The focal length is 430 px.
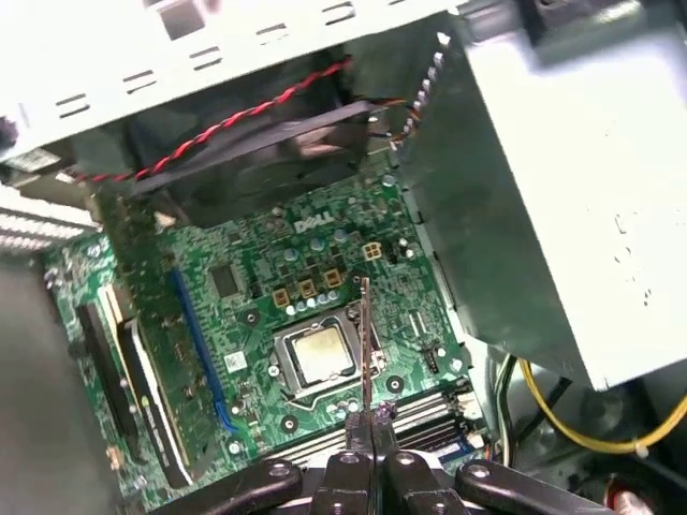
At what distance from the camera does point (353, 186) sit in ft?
0.957

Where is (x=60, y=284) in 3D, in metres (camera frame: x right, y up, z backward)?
(-0.191, -0.015, -0.285)

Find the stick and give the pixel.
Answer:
(365, 333)

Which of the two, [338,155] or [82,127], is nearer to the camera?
[82,127]

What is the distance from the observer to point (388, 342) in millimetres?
288

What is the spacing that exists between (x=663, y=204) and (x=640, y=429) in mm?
219

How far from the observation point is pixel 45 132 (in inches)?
5.15

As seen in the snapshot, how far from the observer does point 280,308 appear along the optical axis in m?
0.287

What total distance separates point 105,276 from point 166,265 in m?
0.047

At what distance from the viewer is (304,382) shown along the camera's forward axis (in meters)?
0.280

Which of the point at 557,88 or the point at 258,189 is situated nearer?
the point at 557,88

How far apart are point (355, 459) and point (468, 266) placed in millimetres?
155

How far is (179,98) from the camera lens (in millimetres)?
141

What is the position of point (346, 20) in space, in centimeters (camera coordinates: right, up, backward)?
(0.1, 7.8, -13.5)

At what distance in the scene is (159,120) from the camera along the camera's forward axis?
14.5 centimetres

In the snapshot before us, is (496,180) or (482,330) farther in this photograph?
(482,330)

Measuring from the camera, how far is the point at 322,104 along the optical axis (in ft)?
0.495

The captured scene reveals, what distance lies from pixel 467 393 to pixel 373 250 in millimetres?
113
